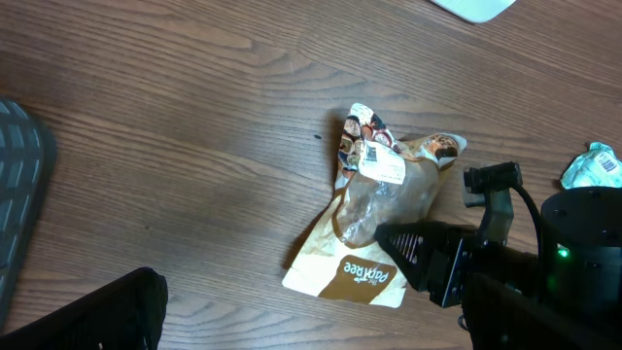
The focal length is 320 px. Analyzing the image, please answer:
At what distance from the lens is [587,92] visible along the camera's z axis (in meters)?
0.41

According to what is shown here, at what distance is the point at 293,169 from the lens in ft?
1.15

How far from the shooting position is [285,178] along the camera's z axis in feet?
1.15

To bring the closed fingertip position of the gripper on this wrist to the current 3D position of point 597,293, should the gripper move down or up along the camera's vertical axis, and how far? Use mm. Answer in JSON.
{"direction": "down", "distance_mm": 34}

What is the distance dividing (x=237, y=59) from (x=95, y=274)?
26.8 centimetres

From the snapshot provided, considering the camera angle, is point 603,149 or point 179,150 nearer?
point 179,150

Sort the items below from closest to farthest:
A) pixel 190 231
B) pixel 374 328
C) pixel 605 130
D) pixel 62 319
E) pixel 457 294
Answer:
pixel 62 319 → pixel 457 294 → pixel 190 231 → pixel 374 328 → pixel 605 130

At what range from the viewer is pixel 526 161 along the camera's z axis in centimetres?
40.2

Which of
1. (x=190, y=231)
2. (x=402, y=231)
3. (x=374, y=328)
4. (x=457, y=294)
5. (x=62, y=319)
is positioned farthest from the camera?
(x=374, y=328)

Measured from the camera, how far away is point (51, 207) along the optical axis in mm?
312

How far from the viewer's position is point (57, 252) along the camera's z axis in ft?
1.04

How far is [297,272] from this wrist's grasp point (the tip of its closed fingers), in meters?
0.26

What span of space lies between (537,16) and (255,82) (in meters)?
0.36

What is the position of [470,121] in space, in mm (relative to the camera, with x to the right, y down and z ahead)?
(194, -67, 384)

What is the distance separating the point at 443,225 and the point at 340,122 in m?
0.15

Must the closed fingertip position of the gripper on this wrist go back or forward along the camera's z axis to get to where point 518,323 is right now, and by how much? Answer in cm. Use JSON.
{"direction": "back", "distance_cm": 2.3}

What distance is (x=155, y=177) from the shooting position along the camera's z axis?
1.071ft

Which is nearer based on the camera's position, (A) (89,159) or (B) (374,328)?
(A) (89,159)

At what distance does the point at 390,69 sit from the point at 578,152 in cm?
28.5

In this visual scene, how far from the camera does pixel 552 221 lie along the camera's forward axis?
0.19 meters

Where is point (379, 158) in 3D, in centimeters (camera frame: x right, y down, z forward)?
(7.0, -1.8, 33.0)

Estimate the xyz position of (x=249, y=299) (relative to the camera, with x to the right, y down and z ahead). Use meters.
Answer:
(-0.071, 0.139, 0.354)

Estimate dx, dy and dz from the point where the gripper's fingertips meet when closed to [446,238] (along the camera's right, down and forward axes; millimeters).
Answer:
(114, 19, 171)

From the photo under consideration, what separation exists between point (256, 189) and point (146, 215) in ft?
0.38

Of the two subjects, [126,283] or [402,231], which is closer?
[126,283]

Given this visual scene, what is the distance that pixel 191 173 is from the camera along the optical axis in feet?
1.09

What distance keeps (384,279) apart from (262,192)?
169mm
